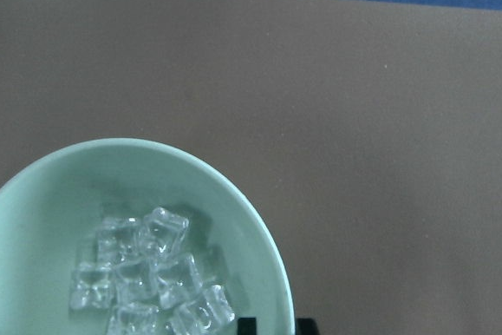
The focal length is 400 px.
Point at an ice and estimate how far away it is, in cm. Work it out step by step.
Location: (91, 279)
Opposite edges: (91, 263), (91, 307)
Apparent span = 307 − 263 = 44 px
Physical span ≈ 2.1 cm
Distance from the camera = focal length × physical span / apparent span = 400 × 2.1 / 44 = 19.1 cm
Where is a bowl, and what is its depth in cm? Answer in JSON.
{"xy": [22, 241], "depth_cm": 17.6}
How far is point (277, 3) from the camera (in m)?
0.219
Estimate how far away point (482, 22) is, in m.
0.204
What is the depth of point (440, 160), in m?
0.196
